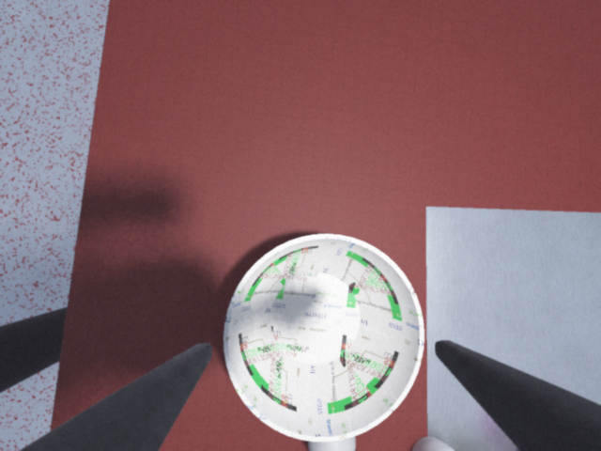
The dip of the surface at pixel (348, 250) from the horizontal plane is 67°.
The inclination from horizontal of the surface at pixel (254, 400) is 76°.
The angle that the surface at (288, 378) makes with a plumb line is 36°.
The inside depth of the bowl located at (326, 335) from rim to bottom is 6.7 cm.
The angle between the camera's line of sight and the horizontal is 83°.
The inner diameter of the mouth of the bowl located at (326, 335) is 16.8 cm.
